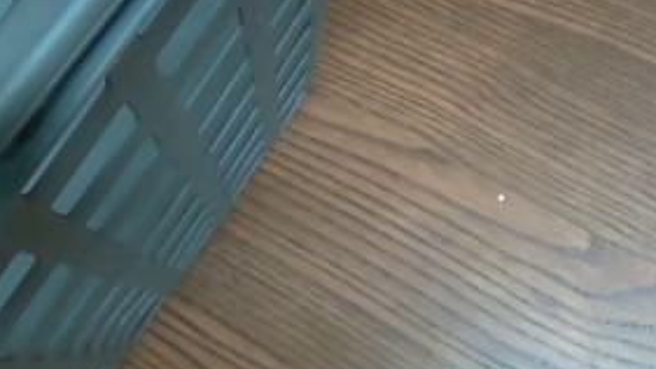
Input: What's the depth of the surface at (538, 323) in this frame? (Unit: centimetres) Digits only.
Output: 35.0
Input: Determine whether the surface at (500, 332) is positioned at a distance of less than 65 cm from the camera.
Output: yes
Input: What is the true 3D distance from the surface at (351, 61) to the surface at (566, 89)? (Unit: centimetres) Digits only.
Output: 10.3
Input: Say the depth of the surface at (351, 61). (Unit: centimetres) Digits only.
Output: 38.3
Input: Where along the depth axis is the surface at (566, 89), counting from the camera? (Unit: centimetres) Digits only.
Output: 37.6
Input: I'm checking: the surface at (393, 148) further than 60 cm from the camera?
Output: no
